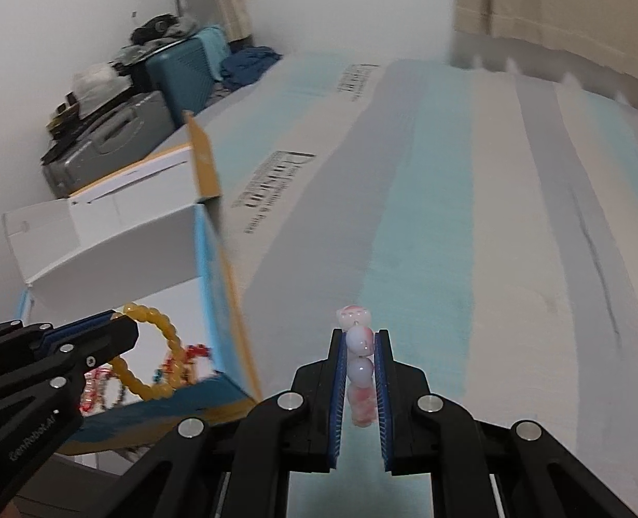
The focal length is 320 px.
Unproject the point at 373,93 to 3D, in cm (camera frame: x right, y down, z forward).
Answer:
(14.9, -49.3, 85.0)

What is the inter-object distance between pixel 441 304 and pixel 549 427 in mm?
203

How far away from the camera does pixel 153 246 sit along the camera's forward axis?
0.398 meters

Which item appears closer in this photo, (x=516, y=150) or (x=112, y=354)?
(x=112, y=354)

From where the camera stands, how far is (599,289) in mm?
330

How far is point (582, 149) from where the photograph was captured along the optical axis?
57.2cm

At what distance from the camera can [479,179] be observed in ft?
1.742

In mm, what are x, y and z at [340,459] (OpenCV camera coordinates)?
(15, 201, 276)

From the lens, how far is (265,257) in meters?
0.466

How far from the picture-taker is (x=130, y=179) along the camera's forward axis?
550mm

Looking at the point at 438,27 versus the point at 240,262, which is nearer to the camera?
the point at 240,262

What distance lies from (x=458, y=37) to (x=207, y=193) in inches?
41.84

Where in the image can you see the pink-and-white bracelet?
(359,365)

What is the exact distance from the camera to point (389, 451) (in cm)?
6.6

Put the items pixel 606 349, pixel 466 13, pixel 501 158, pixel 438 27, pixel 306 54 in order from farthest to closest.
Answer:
pixel 306 54
pixel 438 27
pixel 466 13
pixel 501 158
pixel 606 349

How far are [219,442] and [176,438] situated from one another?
0.012 meters

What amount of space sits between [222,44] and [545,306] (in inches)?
52.84

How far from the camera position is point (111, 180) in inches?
21.24
